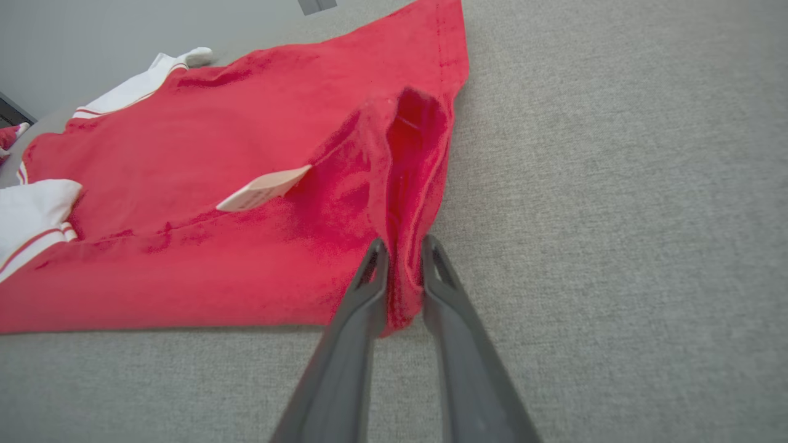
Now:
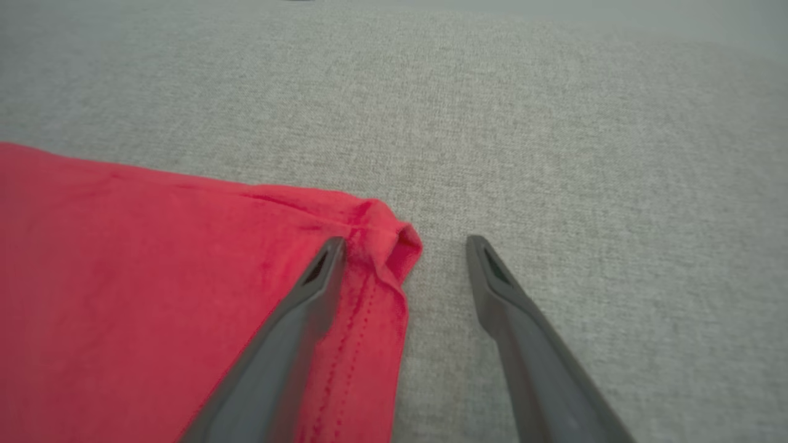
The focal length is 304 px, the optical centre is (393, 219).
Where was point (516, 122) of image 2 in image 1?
out of view
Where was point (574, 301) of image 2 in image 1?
[528, 19]
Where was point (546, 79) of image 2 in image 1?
out of view
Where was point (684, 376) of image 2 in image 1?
[581, 21]
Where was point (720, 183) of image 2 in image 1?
out of view
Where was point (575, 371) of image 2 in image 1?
on the gripper
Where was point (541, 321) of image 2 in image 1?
on the gripper
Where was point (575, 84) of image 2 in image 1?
out of view
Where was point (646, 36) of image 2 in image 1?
out of view
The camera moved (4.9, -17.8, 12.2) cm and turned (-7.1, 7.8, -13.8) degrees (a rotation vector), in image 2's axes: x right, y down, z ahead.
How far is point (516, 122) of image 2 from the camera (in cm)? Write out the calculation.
Same point in image 1: out of view, so can't triangulate
Estimated depth ≈ 13.8 cm
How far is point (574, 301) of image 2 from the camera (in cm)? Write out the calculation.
Same point in image 1: (528, 19)
Lens distortion: small
With the camera's turn undone = (528, 19) rotated by (7.1, -7.8, 13.8) degrees = (539, 11)
Parallax in y = 11 - 301 = -290 px
Pixels from centre = 11 - 219 = -208 px
Depth = (focal length * move down - pixels from centre * move ahead) / parallax = (304 * (-17.8) - (-208) * 12.2) / (-290) = (-5411.2 - (-2537.6)) / (-290) = -2873.6 / (-290) = 9.9 cm
